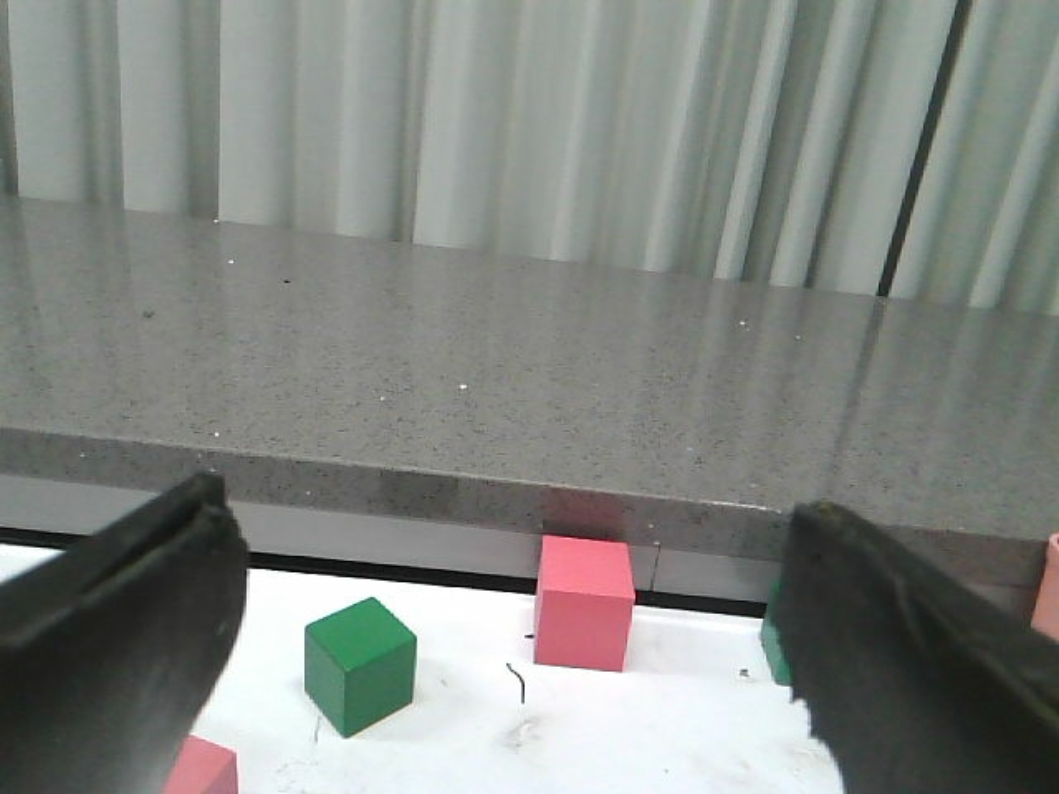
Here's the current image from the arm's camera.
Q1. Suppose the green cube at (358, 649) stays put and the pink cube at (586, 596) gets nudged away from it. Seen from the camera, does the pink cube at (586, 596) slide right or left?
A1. right

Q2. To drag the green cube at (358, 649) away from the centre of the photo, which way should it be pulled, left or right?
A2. left

